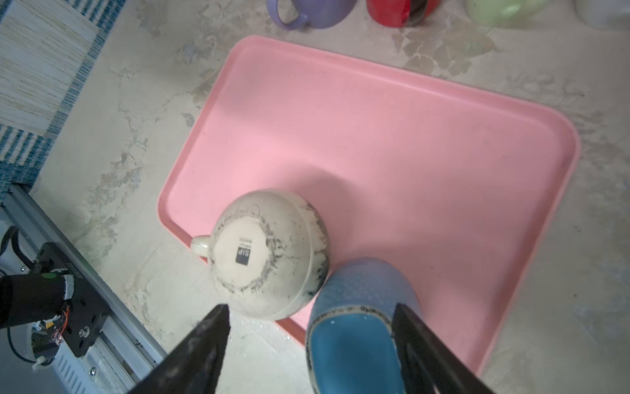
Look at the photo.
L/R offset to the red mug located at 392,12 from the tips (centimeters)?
That's 8.7cm to the right.

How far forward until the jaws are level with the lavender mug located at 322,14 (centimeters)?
About 25.6cm along the axis.

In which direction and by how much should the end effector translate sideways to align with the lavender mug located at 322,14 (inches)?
0.7in to the right, more or less.

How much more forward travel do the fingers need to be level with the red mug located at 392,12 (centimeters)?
22.0cm forward.

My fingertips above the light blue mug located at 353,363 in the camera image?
Yep.

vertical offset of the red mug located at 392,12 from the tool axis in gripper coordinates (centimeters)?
The gripper should go 14.1cm up.

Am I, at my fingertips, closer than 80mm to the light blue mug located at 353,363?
Yep.

